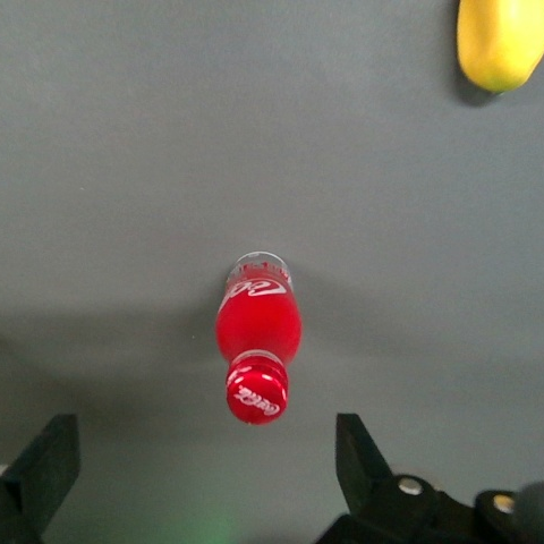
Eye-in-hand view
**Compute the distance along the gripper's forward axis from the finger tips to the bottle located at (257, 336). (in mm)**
60 millimetres.

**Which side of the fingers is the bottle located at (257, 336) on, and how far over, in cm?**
2.3 centimetres to the right.

